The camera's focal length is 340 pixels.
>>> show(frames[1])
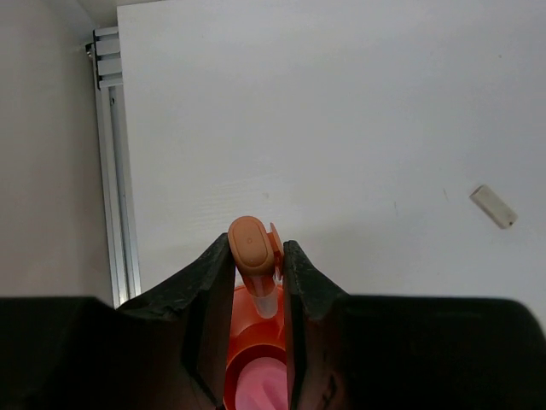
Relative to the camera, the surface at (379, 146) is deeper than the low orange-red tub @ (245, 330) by 0.15 metres.
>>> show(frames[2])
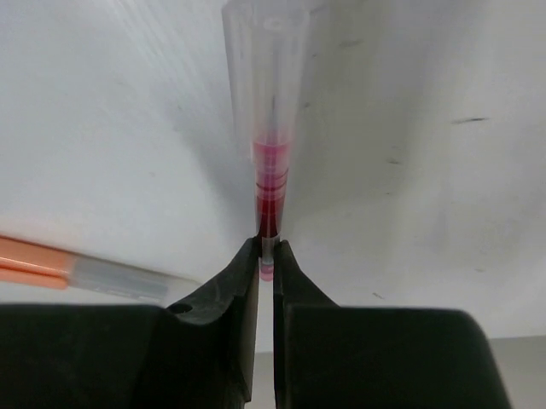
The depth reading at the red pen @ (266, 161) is 0.11 metres.
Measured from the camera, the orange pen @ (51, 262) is 0.18 metres away.
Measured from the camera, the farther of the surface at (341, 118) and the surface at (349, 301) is the surface at (349, 301).
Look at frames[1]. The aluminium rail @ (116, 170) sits 0.42 metres from the camera.
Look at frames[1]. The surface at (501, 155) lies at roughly 0.41 metres from the camera.
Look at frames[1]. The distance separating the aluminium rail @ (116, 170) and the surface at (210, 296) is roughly 0.38 metres.
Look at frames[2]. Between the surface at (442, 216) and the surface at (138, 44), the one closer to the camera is the surface at (138, 44).
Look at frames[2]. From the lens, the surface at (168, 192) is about 0.14 metres away.
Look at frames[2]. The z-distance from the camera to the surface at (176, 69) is 0.09 metres.
